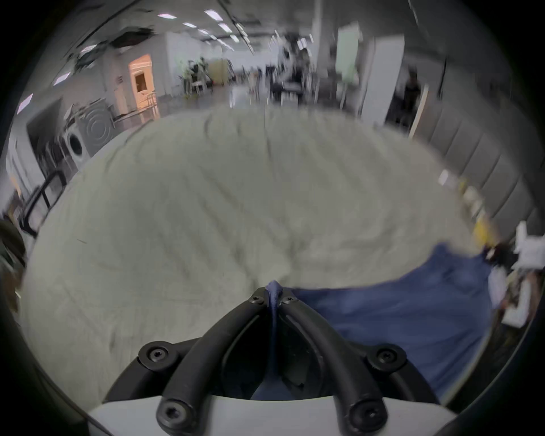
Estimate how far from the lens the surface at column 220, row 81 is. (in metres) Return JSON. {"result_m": 4.655}
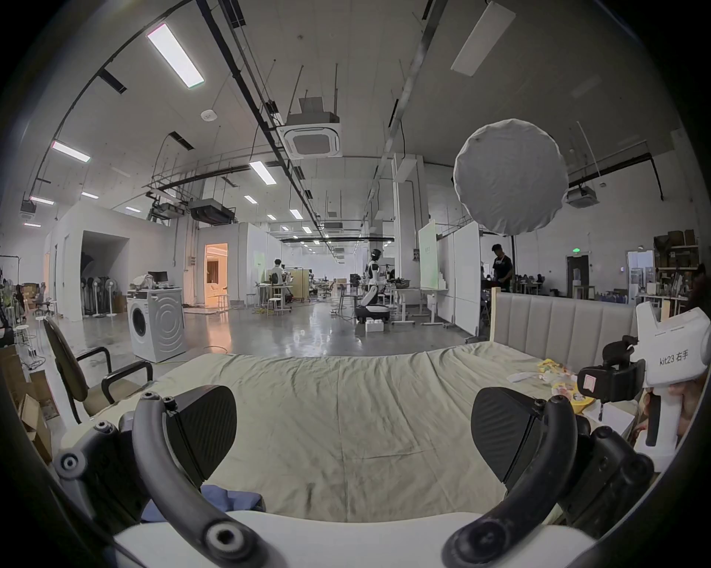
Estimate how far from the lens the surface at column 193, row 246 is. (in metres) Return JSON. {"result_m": 6.089}
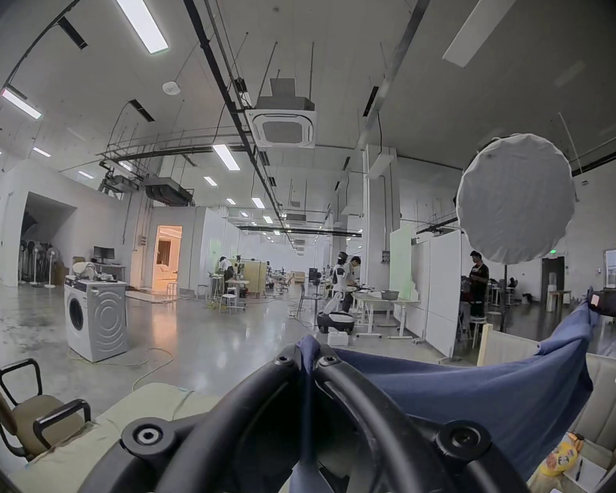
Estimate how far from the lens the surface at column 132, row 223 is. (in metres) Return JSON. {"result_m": 5.761}
